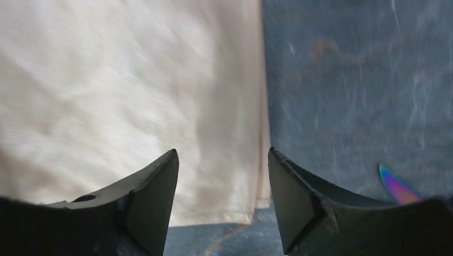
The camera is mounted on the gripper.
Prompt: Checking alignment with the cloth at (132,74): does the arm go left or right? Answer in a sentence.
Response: To bring the tool in line with the cloth at (132,74), nudge it left.

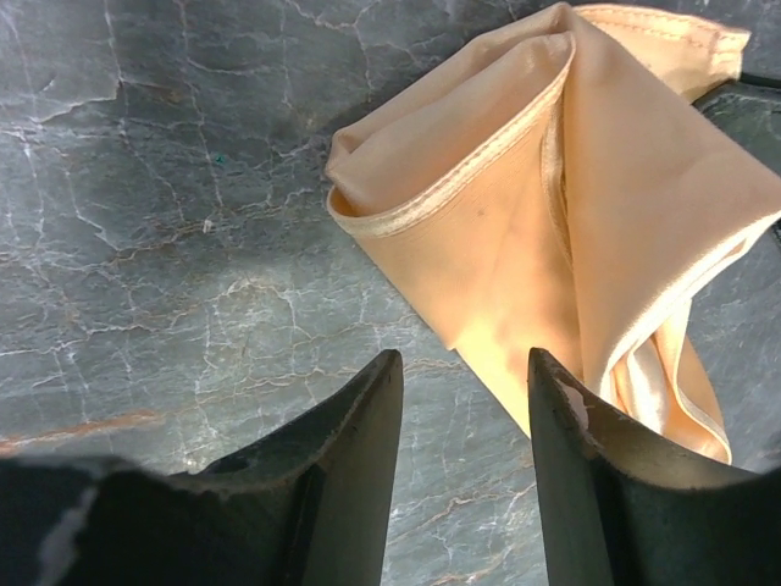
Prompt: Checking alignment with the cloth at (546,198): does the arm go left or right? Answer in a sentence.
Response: To bring the tool in line with the cloth at (546,198), nudge it right.

